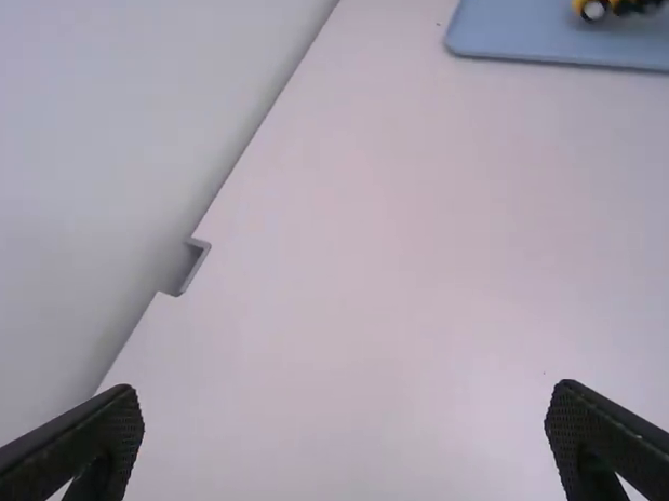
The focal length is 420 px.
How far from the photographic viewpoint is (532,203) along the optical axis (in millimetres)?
385

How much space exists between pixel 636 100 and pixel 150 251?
0.52m

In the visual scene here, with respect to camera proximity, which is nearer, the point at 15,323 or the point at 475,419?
the point at 475,419

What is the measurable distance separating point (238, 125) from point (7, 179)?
0.26 metres

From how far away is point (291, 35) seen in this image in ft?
1.84

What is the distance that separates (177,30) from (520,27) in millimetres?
385

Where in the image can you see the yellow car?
(596,2)

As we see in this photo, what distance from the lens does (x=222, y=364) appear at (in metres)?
0.38

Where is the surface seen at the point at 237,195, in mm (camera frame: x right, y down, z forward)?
(-109, -61, 477)

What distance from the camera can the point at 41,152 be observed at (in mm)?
327

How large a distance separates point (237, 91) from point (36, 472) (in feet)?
1.61

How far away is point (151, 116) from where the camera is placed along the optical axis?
40.5 cm

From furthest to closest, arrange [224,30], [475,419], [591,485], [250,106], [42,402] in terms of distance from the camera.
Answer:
1. [250,106]
2. [224,30]
3. [42,402]
4. [475,419]
5. [591,485]

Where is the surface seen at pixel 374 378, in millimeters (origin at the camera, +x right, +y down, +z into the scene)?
(33, 105, 344)

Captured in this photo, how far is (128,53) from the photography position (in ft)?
1.21

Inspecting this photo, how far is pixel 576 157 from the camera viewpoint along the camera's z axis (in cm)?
39.8

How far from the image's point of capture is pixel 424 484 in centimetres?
30.0

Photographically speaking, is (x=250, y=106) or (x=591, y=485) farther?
(x=250, y=106)
